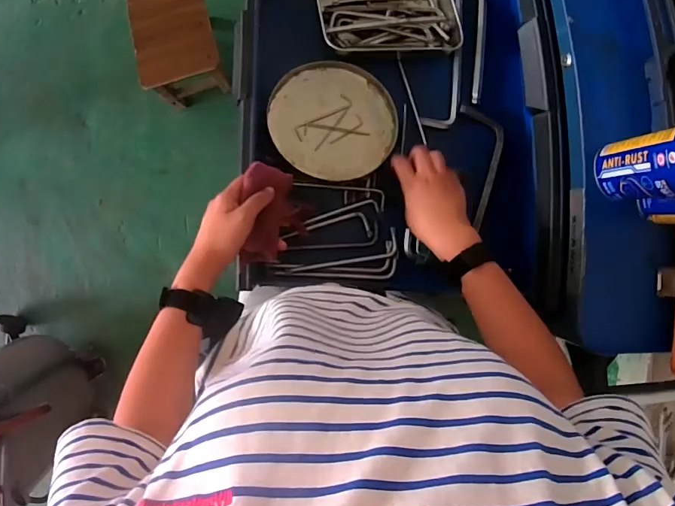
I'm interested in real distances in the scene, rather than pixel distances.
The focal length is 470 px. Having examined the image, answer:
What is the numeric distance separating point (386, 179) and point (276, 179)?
0.545 feet

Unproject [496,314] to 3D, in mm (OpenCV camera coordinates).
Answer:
(159, 57, 438)

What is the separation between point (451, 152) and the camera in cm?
64.7

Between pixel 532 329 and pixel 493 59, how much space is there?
1.378 feet

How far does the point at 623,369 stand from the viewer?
0.902 m

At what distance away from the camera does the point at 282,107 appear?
60.6 centimetres

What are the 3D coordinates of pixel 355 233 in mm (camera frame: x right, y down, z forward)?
(24, -26, 620)

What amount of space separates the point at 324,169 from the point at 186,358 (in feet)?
1.017

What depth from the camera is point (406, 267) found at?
0.634 m

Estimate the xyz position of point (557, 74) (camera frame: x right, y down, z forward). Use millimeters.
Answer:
(282, -226, 506)

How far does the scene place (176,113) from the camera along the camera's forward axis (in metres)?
1.286

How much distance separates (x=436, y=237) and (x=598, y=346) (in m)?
0.232

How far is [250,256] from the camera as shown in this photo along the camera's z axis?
513 mm

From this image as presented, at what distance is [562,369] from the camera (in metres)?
0.404

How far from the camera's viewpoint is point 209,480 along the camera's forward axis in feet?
0.626

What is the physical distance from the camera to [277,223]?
53.2cm
